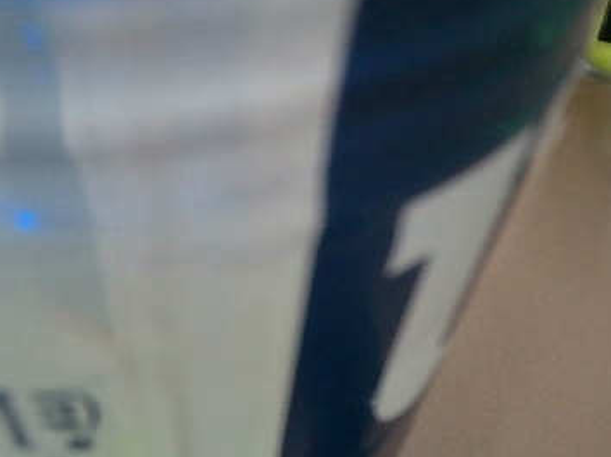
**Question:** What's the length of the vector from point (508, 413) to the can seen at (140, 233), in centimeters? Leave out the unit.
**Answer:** 24.9

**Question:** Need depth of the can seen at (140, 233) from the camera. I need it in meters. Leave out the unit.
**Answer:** 0.053

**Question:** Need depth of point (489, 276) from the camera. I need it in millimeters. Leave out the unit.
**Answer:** 338

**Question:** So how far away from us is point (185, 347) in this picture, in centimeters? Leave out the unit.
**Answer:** 5.8

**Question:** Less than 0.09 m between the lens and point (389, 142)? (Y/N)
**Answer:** Y

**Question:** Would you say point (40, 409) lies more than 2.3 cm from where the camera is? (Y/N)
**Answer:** Y

